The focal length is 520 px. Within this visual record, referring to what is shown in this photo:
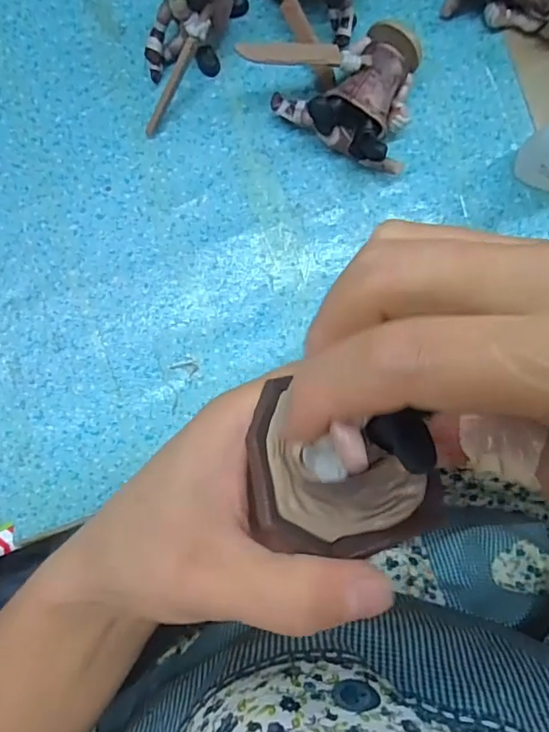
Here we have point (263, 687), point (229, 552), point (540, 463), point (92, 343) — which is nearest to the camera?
point (540, 463)

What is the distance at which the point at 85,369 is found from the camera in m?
0.250

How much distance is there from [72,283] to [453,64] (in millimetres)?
213

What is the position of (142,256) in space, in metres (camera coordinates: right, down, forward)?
(-0.064, -0.053, 0.251)

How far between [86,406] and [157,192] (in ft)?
0.354

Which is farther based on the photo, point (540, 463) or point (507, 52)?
point (507, 52)

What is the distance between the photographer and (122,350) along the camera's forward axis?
250mm

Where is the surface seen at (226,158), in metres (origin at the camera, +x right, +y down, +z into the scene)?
(-0.023, -0.100, 0.252)

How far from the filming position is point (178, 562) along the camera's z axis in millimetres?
151

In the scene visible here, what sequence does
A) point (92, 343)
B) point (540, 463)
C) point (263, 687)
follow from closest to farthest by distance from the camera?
point (540, 463) < point (263, 687) < point (92, 343)

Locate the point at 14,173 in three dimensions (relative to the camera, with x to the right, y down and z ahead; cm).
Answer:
(-12.4, -9.2, 24.9)

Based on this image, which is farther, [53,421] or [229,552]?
[53,421]

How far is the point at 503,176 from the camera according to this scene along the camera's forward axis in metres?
0.253

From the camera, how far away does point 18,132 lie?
0.250 meters

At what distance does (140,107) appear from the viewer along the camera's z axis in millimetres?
251

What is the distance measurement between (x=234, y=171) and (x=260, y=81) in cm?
4.6

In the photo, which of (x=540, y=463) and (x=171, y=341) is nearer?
(x=540, y=463)

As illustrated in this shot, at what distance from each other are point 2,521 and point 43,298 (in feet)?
0.354

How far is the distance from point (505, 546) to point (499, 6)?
1.026 feet

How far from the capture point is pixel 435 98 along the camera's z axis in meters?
0.254

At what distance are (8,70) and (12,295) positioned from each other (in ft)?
0.355

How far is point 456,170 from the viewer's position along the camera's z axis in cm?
25.3

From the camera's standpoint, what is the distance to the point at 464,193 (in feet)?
0.830
